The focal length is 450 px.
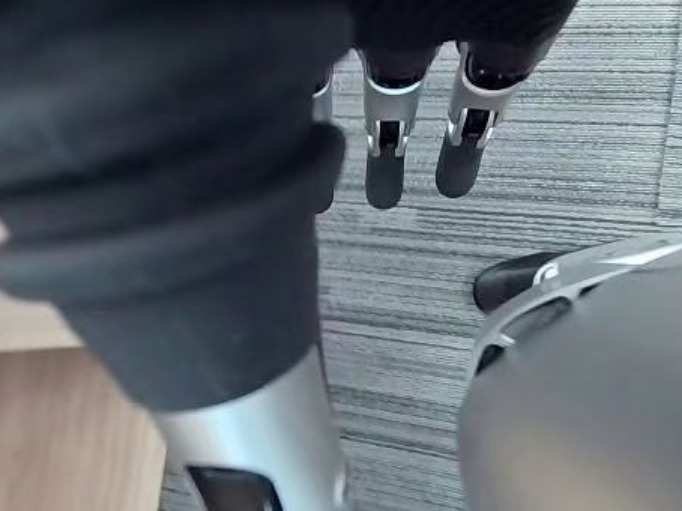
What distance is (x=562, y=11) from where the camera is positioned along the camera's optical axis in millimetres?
87

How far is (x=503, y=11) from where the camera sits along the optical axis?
0.080m

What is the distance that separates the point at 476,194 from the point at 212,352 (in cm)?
56.1

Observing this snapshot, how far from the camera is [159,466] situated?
59.9 cm

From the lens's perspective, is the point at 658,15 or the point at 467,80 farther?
the point at 658,15

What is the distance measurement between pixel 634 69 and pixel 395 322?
0.404 metres

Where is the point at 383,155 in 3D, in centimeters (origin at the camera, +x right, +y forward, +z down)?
(1.7, 19.3, -4.1)

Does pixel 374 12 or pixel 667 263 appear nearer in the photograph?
pixel 374 12

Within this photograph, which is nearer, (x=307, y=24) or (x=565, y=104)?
(x=307, y=24)

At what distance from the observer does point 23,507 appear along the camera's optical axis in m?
0.570

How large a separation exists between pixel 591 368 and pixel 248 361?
0.423ft

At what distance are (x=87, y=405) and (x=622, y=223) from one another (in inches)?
27.54

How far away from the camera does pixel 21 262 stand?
0.164 ft

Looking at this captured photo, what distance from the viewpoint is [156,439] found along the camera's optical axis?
23.18 inches

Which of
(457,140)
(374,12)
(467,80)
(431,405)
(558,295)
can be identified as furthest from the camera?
(431,405)

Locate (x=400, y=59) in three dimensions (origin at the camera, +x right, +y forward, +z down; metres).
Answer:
(0.016, 0.128, -0.052)

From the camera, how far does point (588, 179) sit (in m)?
0.558

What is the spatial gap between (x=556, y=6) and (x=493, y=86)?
0.183 feet

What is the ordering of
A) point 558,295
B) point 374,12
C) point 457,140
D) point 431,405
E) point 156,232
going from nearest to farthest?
point 156,232
point 374,12
point 457,140
point 558,295
point 431,405

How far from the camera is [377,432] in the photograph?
0.563m

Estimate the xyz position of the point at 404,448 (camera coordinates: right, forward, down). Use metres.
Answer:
(0.080, 0.554, 0.243)

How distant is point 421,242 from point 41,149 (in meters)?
0.556

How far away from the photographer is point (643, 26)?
0.569 m
